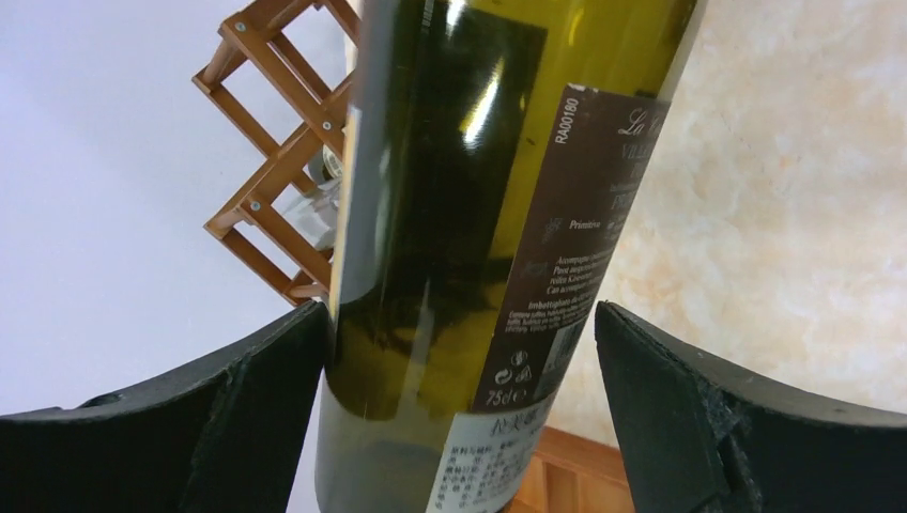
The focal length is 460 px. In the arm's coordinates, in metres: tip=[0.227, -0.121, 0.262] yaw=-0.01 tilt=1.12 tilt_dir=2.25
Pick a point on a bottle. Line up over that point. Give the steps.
Bottle: at (515, 90)
Spot straight below the gripper: (766, 264)
Error right in the image: about 0.054 m (measured parallel to the ground, though from here the point appears left of the landing spot)
Error up in the image: about 0.056 m
Image right, in the arm's axes = (cos(yaw), sin(yaw)) = (cos(-0.01), sin(-0.01)) = (1.000, -0.010)
Image up, in the arm's axes = (-sin(yaw), cos(yaw)) = (0.010, 1.000)
Move = error right * image right + error up * image up = 0.054 * (1.000, -0.010) + 0.056 * (0.010, 1.000) = (0.055, 0.055) m
Target = tip + move = (0.227, -0.121) + (0.055, 0.055) = (0.282, -0.066) m
Distance to move = sqrt(0.055^2 + 0.055^2) = 0.078 m
Already lined up (within 0.02 m)? 0.078 >= 0.02, so no
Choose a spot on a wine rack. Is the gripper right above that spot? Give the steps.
Wine rack: at (256, 45)
Spot straight below the gripper: (766, 264)
Error right in the image: about -0.317 m
Error up in the image: about 0.176 m
Image right, in the arm's axes = (cos(yaw), sin(yaw)) = (cos(-0.01), sin(-0.01)) = (1.000, -0.010)
Image up, in the arm's axes = (-sin(yaw), cos(yaw)) = (0.010, 1.000)
Move = error right * image right + error up * image up = -0.317 * (1.000, -0.010) + 0.176 * (0.010, 1.000) = (-0.315, 0.179) m
Target = tip + move = (0.227, -0.121) + (-0.315, 0.179) = (-0.088, 0.058) m
Distance to move = sqrt((-0.315)^2 + 0.179^2) = 0.362 m
Lined up (within 0.02 m)? 0.362 >= 0.02, so no
